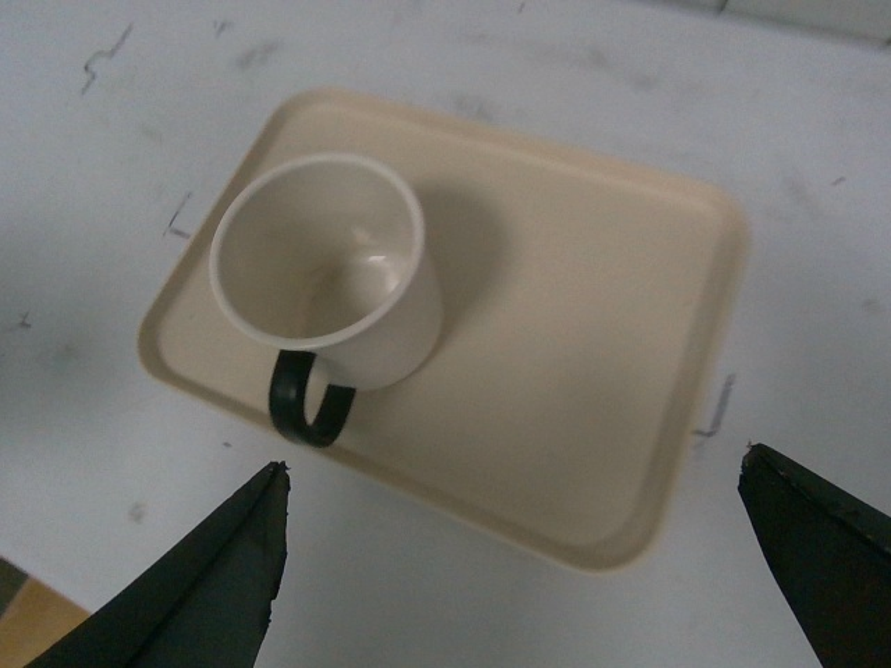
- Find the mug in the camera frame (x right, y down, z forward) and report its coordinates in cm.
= -7.1, -3.8, 32.2
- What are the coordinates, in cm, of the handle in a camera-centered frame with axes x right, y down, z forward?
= -6.6, 1.8, 23.2
